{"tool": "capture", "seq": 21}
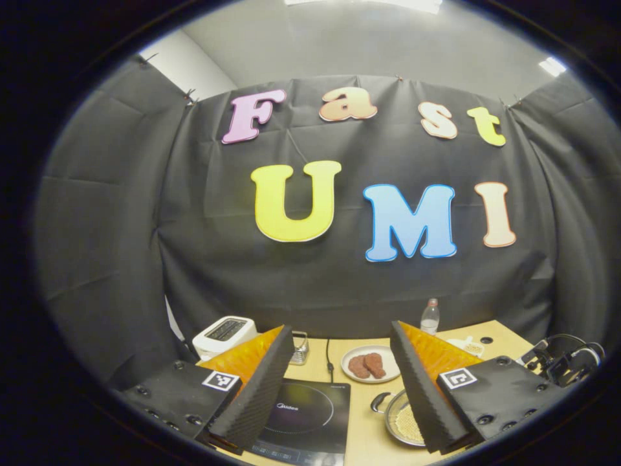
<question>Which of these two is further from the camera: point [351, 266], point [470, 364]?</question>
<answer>Point [351, 266]</answer>
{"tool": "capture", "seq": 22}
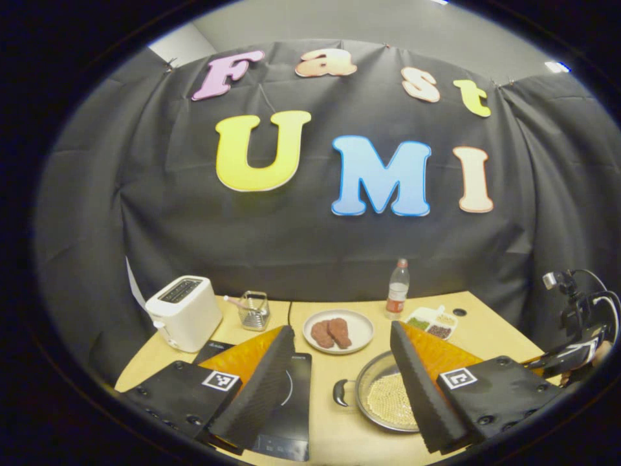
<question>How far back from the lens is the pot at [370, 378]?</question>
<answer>325 millimeters</answer>
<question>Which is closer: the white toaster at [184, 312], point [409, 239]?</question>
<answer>The white toaster at [184, 312]</answer>
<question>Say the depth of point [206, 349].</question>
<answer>396 millimeters</answer>
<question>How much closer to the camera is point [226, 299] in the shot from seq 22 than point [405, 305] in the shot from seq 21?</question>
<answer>162 millimeters</answer>
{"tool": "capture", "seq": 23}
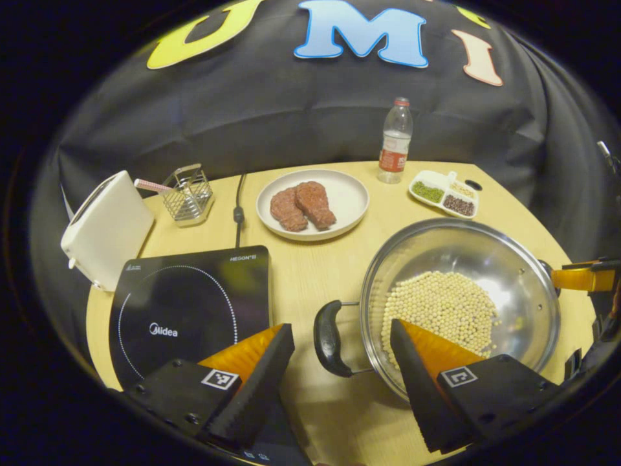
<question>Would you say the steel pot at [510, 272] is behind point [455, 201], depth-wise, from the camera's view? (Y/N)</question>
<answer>N</answer>
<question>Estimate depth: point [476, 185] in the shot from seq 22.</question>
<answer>607 millimeters</answer>
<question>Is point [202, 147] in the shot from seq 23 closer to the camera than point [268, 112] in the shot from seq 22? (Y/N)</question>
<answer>Y</answer>
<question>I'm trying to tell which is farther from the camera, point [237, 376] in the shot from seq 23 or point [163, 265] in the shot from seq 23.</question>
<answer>Point [163, 265] in the shot from seq 23</answer>
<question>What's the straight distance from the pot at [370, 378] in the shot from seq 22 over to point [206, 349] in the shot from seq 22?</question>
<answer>397 millimeters</answer>
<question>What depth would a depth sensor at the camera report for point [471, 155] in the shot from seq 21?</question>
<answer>623 millimeters</answer>
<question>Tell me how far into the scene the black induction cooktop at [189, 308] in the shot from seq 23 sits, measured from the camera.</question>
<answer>204 millimeters</answer>
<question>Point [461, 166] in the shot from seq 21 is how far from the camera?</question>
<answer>634 millimeters</answer>
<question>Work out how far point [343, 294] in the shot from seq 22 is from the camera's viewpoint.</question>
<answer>752 millimeters</answer>
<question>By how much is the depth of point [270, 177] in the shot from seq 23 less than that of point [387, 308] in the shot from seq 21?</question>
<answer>183 millimeters</answer>
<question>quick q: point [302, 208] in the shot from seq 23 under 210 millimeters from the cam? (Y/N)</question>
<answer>N</answer>
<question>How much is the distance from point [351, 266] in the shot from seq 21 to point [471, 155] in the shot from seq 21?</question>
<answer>745 millimeters</answer>
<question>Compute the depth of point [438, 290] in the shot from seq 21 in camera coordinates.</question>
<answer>649 millimeters</answer>
